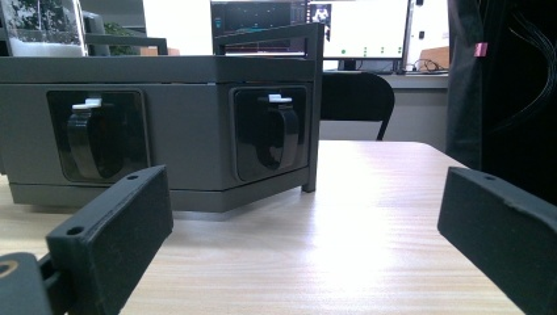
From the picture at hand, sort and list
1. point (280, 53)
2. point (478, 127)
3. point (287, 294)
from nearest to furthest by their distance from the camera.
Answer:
point (287, 294)
point (478, 127)
point (280, 53)

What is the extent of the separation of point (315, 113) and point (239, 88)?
0.07m

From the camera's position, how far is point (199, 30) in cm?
306.5

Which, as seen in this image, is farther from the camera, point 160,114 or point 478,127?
point 478,127

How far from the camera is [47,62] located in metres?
0.18

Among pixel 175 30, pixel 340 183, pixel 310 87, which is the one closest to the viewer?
pixel 310 87

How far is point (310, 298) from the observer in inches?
5.25

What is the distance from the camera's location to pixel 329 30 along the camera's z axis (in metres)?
1.76

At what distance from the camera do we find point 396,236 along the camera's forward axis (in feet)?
0.61

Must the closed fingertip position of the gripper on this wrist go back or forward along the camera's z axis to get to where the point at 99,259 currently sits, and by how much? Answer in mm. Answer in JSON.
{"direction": "back", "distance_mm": 54}

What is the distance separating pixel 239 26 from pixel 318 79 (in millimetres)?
1802

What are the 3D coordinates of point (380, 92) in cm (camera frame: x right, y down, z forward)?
(35.9, -22.8, 100.1)

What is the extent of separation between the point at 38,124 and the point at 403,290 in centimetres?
25.0

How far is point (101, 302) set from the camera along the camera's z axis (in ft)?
0.19

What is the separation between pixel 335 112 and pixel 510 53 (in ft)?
2.56

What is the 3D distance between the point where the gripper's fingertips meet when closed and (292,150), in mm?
79

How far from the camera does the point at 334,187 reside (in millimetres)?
264

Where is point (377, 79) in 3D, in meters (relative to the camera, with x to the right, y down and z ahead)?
(0.343, -0.269, 0.982)

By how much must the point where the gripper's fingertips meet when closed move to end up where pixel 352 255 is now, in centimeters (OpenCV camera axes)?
(3.4, 5.0, 5.3)

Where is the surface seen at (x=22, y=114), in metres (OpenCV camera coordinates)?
(-0.176, -0.029, 0.196)

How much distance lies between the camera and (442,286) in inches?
5.55

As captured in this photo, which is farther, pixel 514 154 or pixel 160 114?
pixel 514 154

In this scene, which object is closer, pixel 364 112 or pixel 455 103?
pixel 364 112

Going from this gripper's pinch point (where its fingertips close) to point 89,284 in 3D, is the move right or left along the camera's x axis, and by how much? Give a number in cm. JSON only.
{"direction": "left", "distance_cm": 4.7}

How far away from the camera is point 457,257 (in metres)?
0.16

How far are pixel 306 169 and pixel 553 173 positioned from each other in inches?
54.36

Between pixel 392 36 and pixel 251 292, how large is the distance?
6.223 feet
